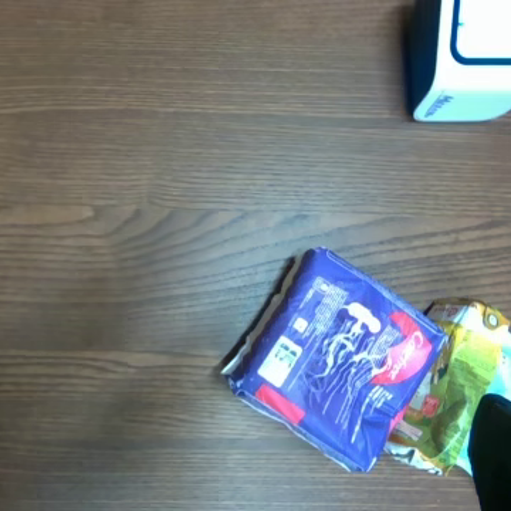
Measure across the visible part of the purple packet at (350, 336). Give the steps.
Real size ≈ 12.6 cm
Opposite edges: (291, 427), (383, 287)
Size in pixels = √((383 - 291)² + (427 - 287)²) = 168 px
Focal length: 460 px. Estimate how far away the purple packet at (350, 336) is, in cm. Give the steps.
Distance from the camera = focal length · real size / size in pixels = 460 · 12.6 / 168 = 34.5 cm
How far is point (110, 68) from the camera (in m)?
0.417
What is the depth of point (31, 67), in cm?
41.3
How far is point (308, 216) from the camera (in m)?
0.414
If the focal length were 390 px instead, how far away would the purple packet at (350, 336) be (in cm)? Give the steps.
Distance from the camera = focal length · real size / size in pixels = 390 · 12.6 / 168 = 29.2 cm
